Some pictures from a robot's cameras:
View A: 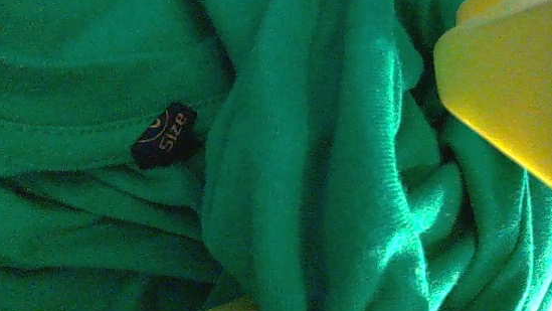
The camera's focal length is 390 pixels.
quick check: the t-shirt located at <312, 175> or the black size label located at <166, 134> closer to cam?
The t-shirt.
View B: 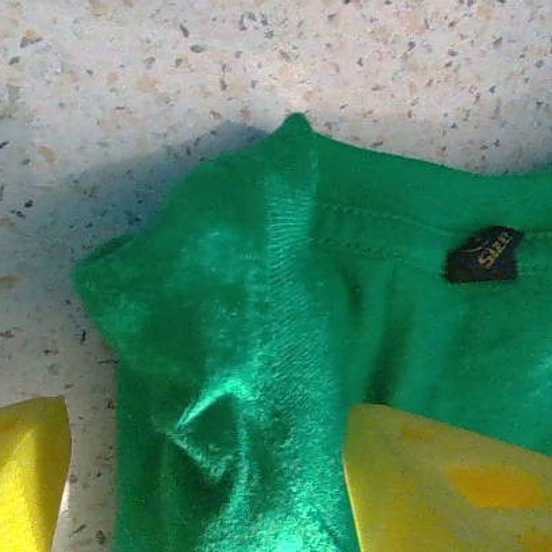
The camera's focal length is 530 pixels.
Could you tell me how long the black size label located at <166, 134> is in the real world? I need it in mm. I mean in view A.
19 mm.
